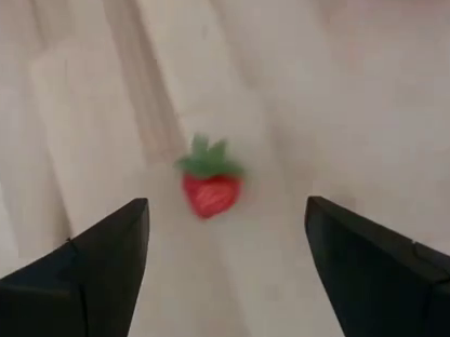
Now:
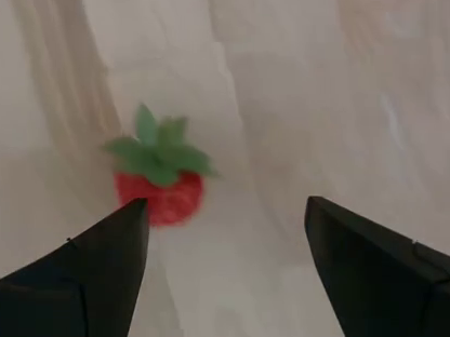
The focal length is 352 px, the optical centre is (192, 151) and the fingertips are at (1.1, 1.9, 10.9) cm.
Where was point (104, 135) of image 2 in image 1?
[178, 158]
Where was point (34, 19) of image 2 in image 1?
[137, 88]
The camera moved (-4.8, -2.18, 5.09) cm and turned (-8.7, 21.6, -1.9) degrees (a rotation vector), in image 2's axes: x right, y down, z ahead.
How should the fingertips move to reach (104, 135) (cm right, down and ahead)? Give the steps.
Same point in image 1: (178, 158)
Lens distortion: small
Corrected for the turn = (178, 158) rotated by (8.7, -21.6, 1.9) degrees = (36, 99)
Parallax in x = 36 - 104 = -68 px
Pixels from centre = 36 - 192 = -156 px
Depth = (focal length · move right - pixels from centre · move ahead) / parallax = (352 · (-4.8) - (-156) · 5.09) / (-68) = (-1689.6 - (-794.04)) / (-68) = -895.56 / (-68) = 13.2 cm
Right of the camera = (x - centre x) · depth / focal length = (104 - 192) · 13.2 / 352 = -3.3 cm
Down from the camera = (y - centre y) · depth / focal length = (135 - 151) · 13.2 / 352 = -0.6 cm
Offset = (right, down, depth) - fingertips = (-3.3, -0.6, 13.2) - (1.1, 1.9, 10.9) = (-4.4, -2.5, 2.3) cm
Is that point where the fingertips would close? no
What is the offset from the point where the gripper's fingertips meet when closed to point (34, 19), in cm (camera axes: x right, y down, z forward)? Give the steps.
Same point in image 1: (137, 88)
Lens distortion: small
Corrected for the turn = (137, 88) rotated by (8.7, -21.6, 1.9) degrees = (-18, 11)
Parallax in x = -18 - 34 = -52 px
Pixels from centre = -18 - 192 = -210 px
Depth = (focal length · move right - pixels from centre · move ahead) / parallax = (352 · (-4.8) - (-210) · 5.09) / (-52) = (-1689.6 - (-1068.9)) / (-52) = -620.7 / (-52) = 11.9 cm
Right of the camera = (x - centre x) · depth / focal length = (34 - 192) · 11.9 / 352 = -5.3 cm
Down from the camera = (y - centre y) · depth / focal length = (19 - 151) · 11.9 / 352 = -4.5 cm
Offset = (right, down, depth) - fingertips = (-5.3, -4.5, 11.9) - (1.1, 1.9, 10.9) = (-6.4, -6.4, 1.0) cm
Is that point where the fingertips would close? no
